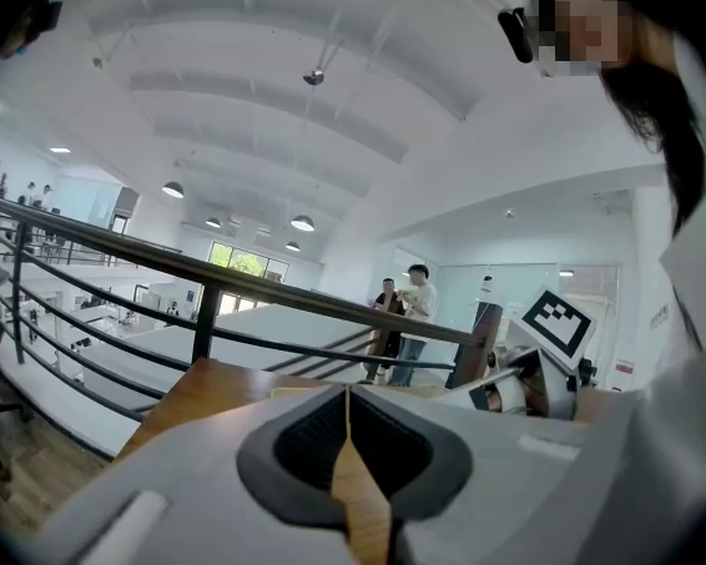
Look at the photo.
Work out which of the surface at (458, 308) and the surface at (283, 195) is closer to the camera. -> surface at (458, 308)
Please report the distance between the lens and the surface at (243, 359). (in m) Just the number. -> 1.9
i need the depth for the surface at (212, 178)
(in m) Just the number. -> 4.4
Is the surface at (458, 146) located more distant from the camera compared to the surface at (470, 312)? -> No.
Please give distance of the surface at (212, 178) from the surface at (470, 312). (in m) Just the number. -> 7.4
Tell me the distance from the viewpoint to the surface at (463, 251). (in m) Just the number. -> 3.7
